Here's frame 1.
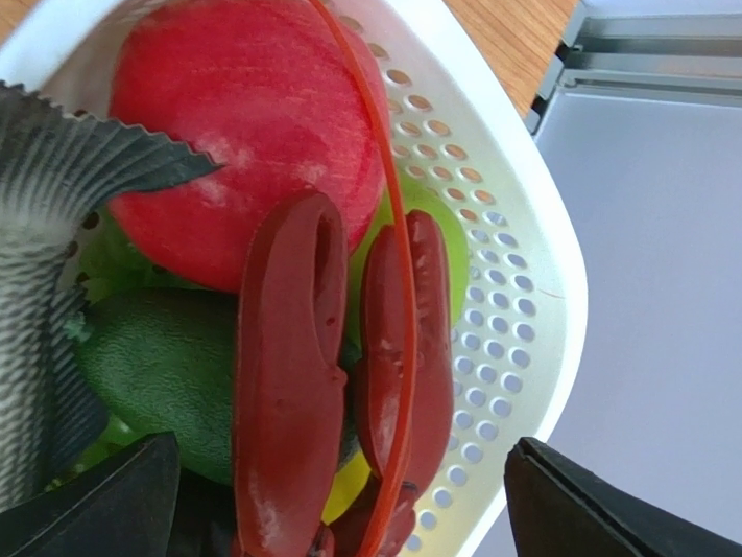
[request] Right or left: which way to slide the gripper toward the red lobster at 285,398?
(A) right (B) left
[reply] B
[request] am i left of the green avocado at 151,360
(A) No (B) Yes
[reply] A
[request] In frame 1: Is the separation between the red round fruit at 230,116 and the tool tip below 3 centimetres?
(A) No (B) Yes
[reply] A
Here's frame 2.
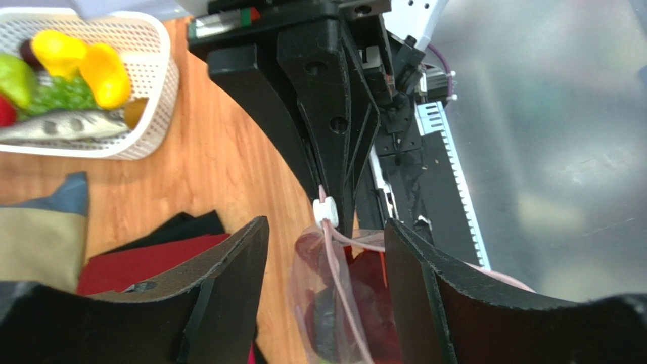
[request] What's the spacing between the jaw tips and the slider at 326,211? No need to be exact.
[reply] 2 centimetres
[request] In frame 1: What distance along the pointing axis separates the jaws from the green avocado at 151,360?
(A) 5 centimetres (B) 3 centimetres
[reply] B
